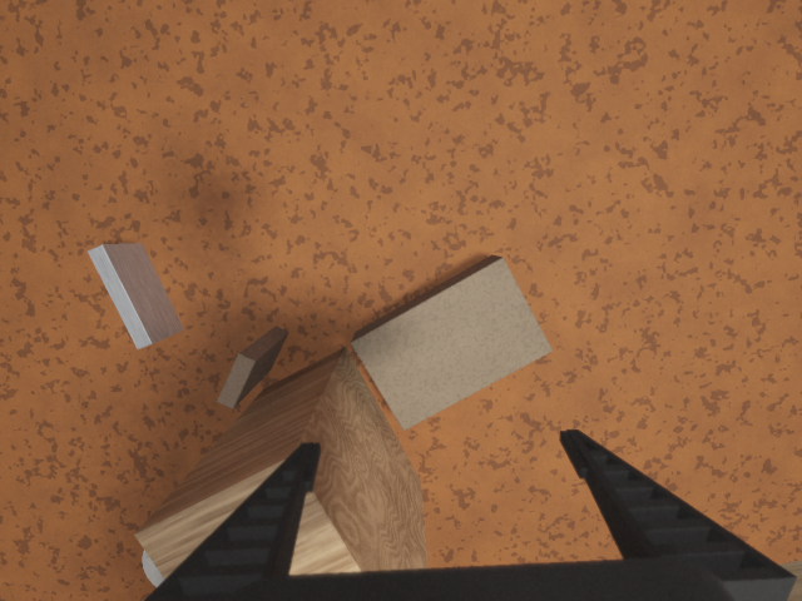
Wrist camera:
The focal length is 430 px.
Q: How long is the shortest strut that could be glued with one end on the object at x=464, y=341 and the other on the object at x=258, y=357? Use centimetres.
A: 6.1 cm.
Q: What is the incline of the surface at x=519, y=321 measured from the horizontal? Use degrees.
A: 0°.
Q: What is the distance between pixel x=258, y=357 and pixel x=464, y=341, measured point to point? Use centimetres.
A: 16.0 cm.
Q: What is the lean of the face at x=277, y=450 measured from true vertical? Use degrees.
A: 0°.
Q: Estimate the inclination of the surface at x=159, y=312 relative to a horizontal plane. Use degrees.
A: 90°.
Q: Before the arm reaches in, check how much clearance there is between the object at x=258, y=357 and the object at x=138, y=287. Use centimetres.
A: 7.3 cm.
